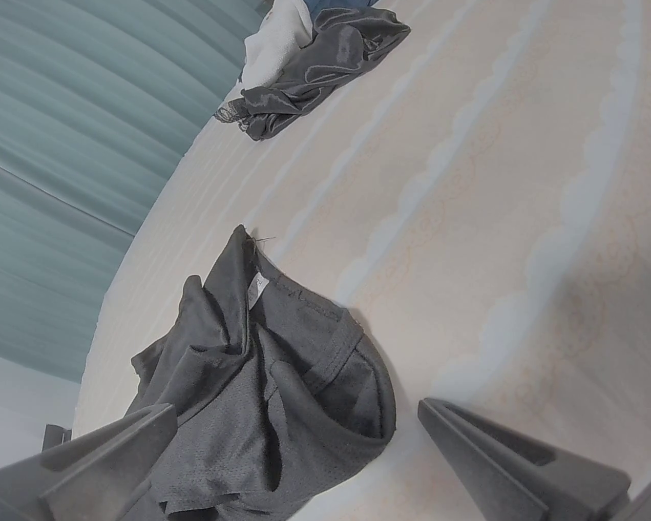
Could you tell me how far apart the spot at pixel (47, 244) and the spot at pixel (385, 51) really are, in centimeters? around 199.6 centimeters
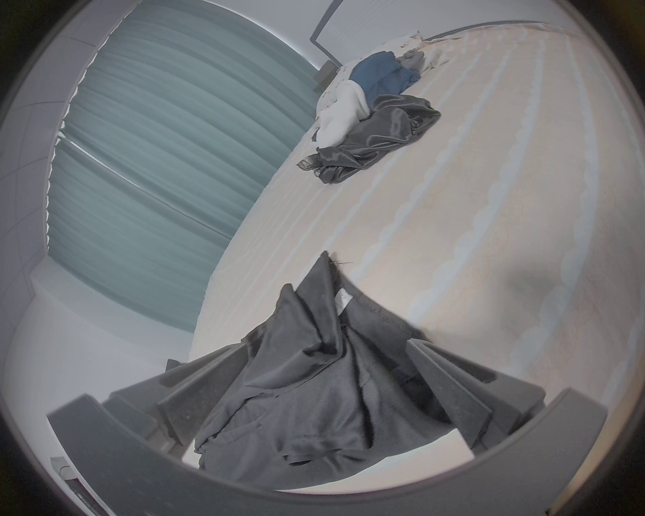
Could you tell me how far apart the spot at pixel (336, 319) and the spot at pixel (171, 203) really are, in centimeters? around 179.4 centimeters
